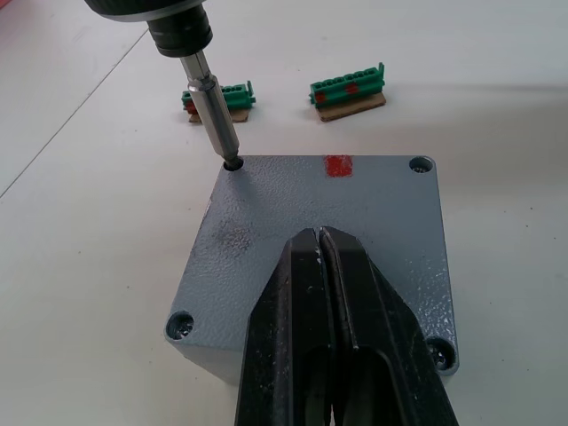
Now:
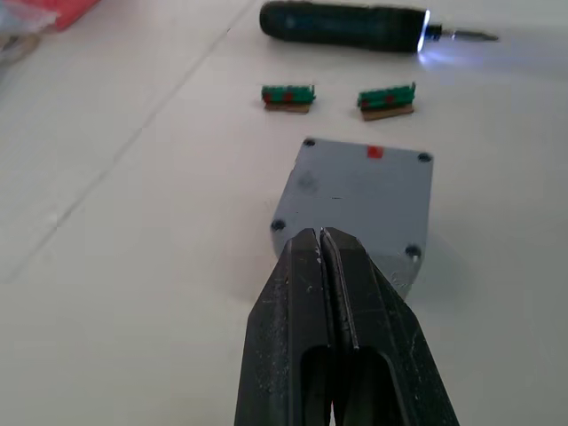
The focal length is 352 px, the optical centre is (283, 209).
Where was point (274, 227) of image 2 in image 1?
[173, 331]
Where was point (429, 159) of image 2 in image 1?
[426, 167]
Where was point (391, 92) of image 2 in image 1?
[353, 80]
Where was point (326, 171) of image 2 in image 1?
[262, 210]
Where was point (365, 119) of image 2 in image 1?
[323, 119]
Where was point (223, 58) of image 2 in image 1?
[137, 65]
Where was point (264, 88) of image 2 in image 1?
[186, 94]
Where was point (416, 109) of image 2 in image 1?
[389, 99]
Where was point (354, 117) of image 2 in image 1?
[309, 119]
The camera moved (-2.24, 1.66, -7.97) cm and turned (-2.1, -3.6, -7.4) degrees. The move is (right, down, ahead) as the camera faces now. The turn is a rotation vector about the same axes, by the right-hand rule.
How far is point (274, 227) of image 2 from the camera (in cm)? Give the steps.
In image 1: (173, 331)
Lens distortion: small
With the camera's turn undone = (173, 331) rotated by (2.1, 3.6, 7.4) degrees = (184, 301)
Shift in x = 184 - 274 = -90 px
Pixels from centre = 184 - 283 = -99 px
Depth = (focal length · move right - pixels from centre · move ahead) / shift = (352 · (-2.24) - (-99) · (-7.97)) / (-90) = (-788.48 - 789.03) / (-90) = -1577.51 / (-90) = 17.5 cm
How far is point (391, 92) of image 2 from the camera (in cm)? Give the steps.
In image 1: (353, 80)
Lens distortion: small
With the camera's turn undone = (353, 80) rotated by (2.1, 3.6, 7.4) degrees = (395, 75)
Shift in y = 75 - 92 = -17 px
Pixels from centre = 75 - 209 = -134 px
Depth = (focal length · move down - pixels from centre · move ahead) / shift = (352 · 1.66 - (-134) · (-7.97)) / (-17) = (584.32 - 1067.98) / (-17) = -483.66 / (-17) = 28.5 cm
